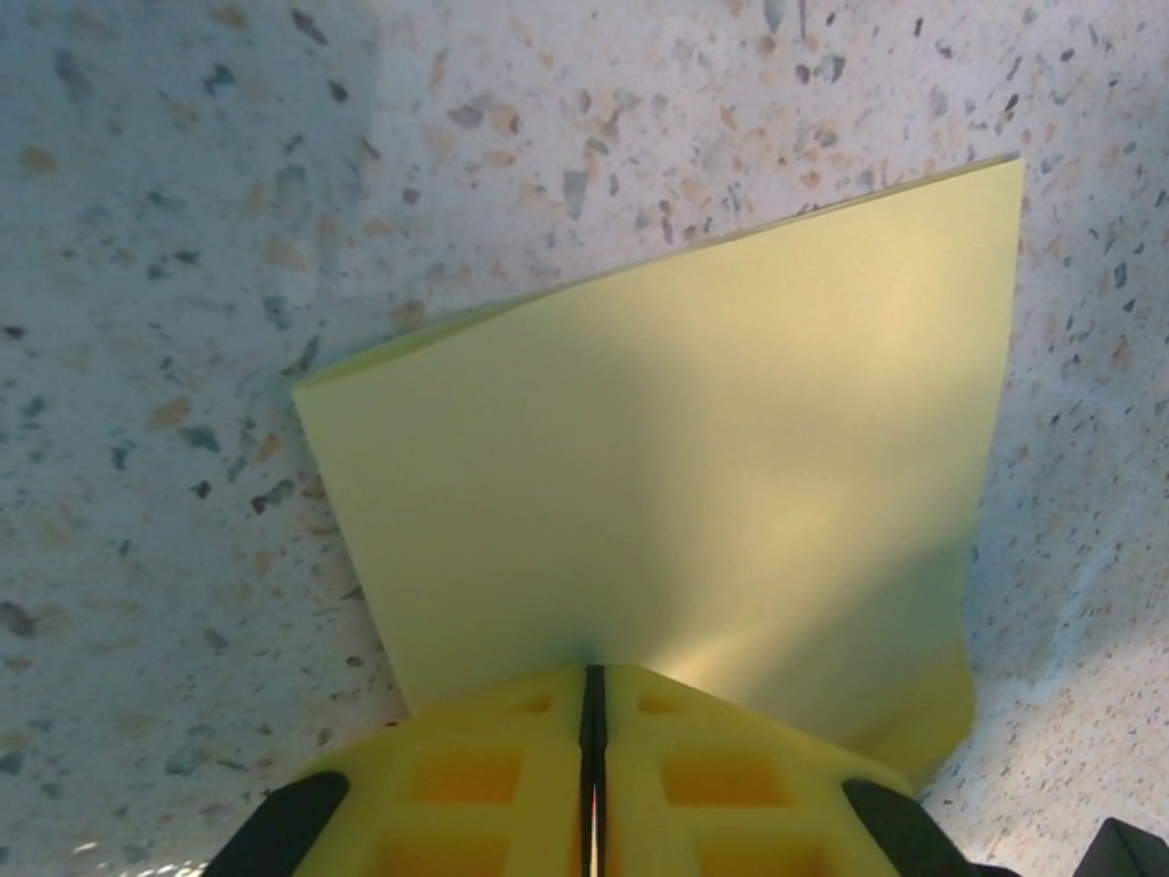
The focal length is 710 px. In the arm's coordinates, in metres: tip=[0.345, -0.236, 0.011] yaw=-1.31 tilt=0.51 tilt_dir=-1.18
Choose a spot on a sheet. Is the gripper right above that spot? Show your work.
Sheet: pixel (695, 475)
Going straight down, the gripper lands at: (590, 693)
Gap right in the picture ≈ 0.014 m
Gap up in the picture ≈ 0.029 m
Picture right, in the arm's axes = (cos(yaw), sin(yaw)) = (cos(-1.31), sin(-1.31)) = (0.258, -0.966)
Picture up, in the arm's axes = (-sin(yaw), cos(yaw)) = (0.966, 0.258)
Move = gap right × picture right + gap up × picture up = 0.014 × (0.258, -0.966) + 0.029 × (0.966, 0.258) = (0.032, -0.006) m
Target = tip + move = (0.345, -0.236) + (0.032, -0.006) = (0.377, -0.242) m
Length of the move = √(0.032² + (-0.006)²) = 0.033 m
Lined up (within 0.02 m)? 0.033 ≥ 0.02, so no
